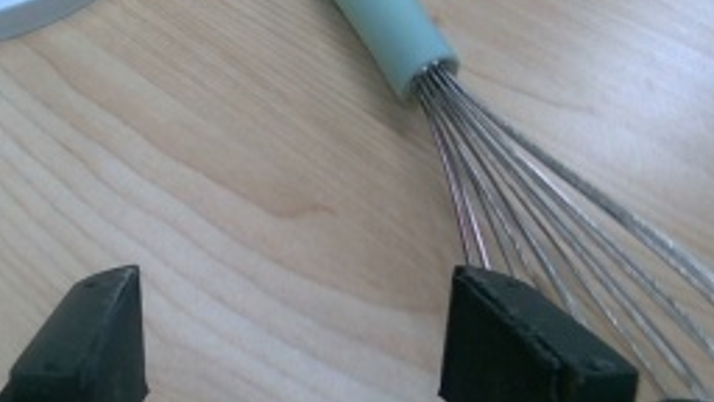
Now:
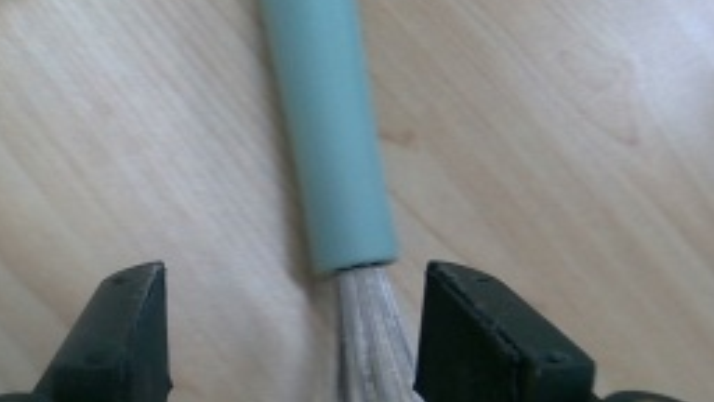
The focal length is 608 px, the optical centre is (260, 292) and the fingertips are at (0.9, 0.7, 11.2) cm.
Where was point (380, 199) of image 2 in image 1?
[429, 22]
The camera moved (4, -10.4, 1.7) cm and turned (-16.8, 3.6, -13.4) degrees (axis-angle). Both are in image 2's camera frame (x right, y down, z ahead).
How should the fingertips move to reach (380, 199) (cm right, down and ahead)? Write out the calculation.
In image 1: (429, 22)
Lens distortion: small
With the camera's turn undone = (429, 22) rotated by (16.8, -3.6, 13.4) degrees = (506, -166)
Shift in y = -166 - 199 = -365 px
Pixels from centre = -166 - 292 = -458 px
Depth = (focal length · move down - pixels from centre · move ahead) / shift = (608 · (-10.4) - (-458) · 1.7) / (-365) = (-6323.2 - (-778.6)) / (-365) = -5544.6 / (-365) = 15.2 cm
Right of the camera = (x - centre x) · depth / focal length = (380 - 260) · 15.2 / 608 = 3.0 cm
Down from the camera = (y - centre y) · depth / focal length = (199 - 292) · 15.2 / 608 = -2.3 cm
From the fingertips = (right, down, depth) - fingertips = (3.0, -2.3, 15.2) - (0.9, 0.7, 11.2) = (2.1, -3.0, 4.0) cm
Between the fingers? no
